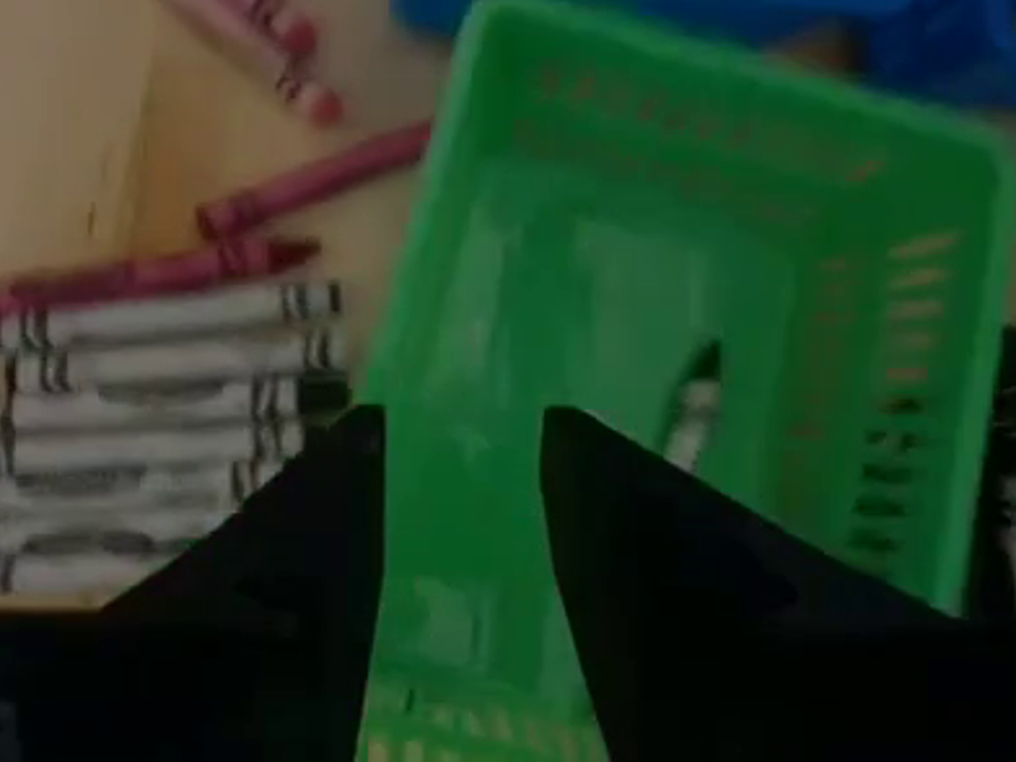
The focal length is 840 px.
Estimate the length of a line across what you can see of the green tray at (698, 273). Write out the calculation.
Real size ≈ 11.2 cm
Edge pixels: (373, 365), (979, 459)
Apparent size = √((979 − 373)² + (459 − 365)²) = 613 px
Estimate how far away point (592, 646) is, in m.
0.088
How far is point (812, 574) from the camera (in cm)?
6.4
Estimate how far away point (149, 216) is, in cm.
20.5
